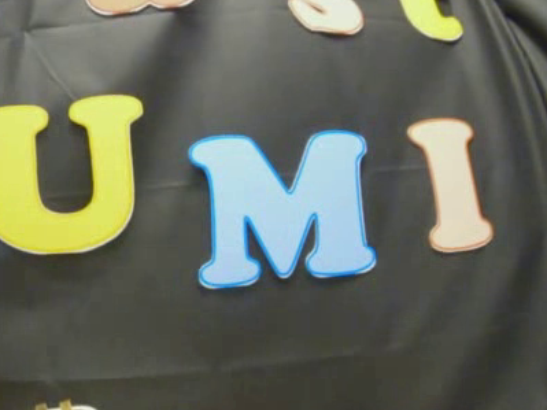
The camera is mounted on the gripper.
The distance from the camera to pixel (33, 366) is 0.69 m.
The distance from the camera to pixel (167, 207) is 0.78 m.
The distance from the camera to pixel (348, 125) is 0.88 m.
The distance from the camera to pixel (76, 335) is 0.72 m.
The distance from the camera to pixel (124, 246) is 0.75 m.
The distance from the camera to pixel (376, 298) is 0.86 m.
